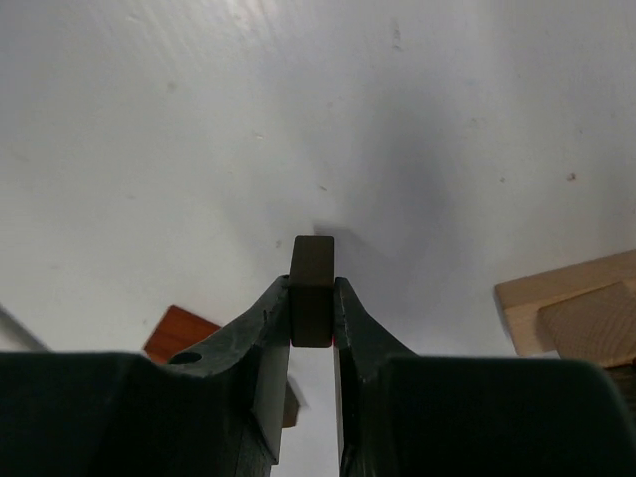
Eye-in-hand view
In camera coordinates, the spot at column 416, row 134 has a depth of 13.3 centimetres.
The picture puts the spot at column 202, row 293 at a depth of 18.9 centimetres.
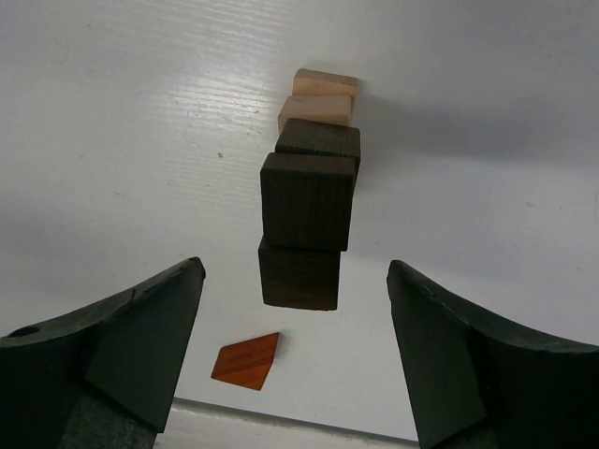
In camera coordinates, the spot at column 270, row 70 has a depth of 18.2 centimetres.
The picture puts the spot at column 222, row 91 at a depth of 19.0 centimetres.
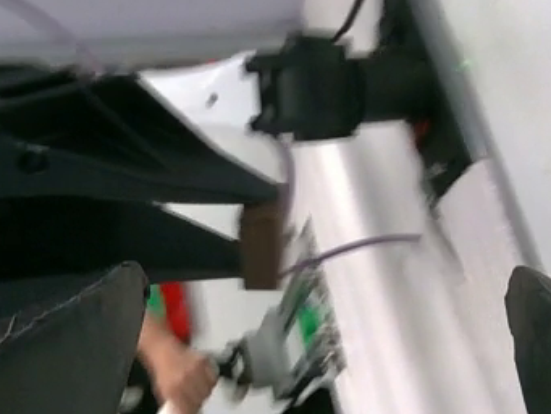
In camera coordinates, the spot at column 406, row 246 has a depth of 65.8 centimetres.
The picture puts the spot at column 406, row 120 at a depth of 54.5 centimetres.
